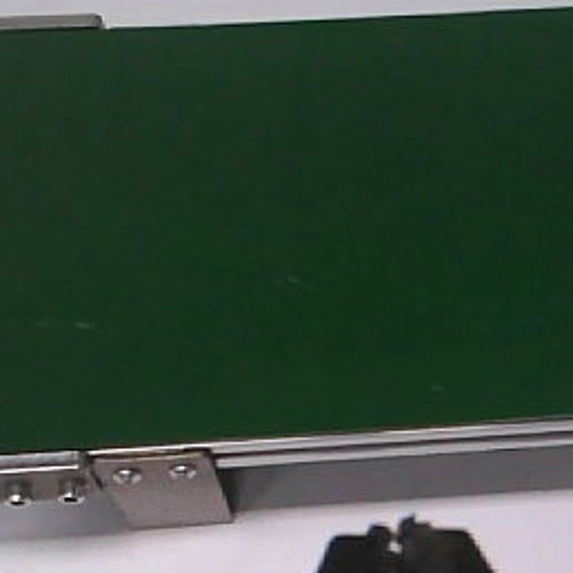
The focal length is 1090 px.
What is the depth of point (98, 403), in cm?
31.1
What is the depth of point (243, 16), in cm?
45.7
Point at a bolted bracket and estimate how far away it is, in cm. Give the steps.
Location: (156, 487)
Endpoints: (107, 491), (220, 484)
Size in pixels = √((220 − 107)² + (491 − 484)²) = 113 px
Actual size ≈ 3.3 cm
Depth = focal length × actual size ÷ size in pixels = 1090 × 3.3 ÷ 113 = 31.8 cm
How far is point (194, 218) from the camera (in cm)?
33.8
